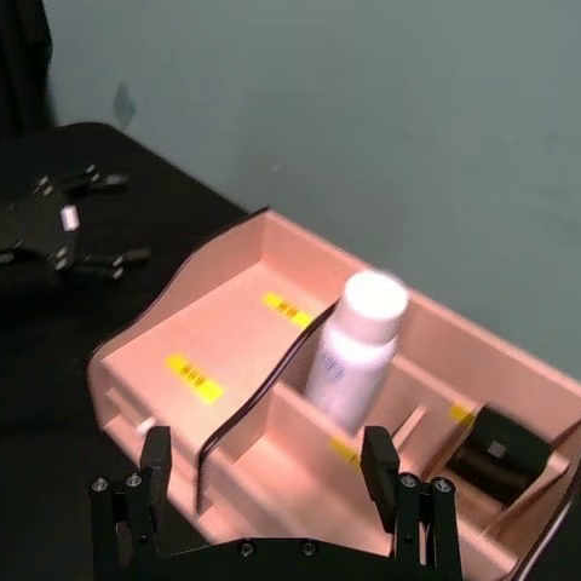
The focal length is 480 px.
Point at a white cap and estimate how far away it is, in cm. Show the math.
Pixel: (373, 303)
Edge pixels: (359, 339), (383, 273)
Span in pixels = √((383 − 359)² + (339 − 273)²) = 70 px
True span ≈ 4.0 cm
Depth = focal length × true span ÷ span in pixels = 480 × 4.0 ÷ 70 = 27.4 cm
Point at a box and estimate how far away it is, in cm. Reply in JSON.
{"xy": [212, 366], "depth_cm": 34.4}
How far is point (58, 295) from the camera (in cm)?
50.2
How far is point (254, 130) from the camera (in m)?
0.59
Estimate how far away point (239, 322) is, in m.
0.38
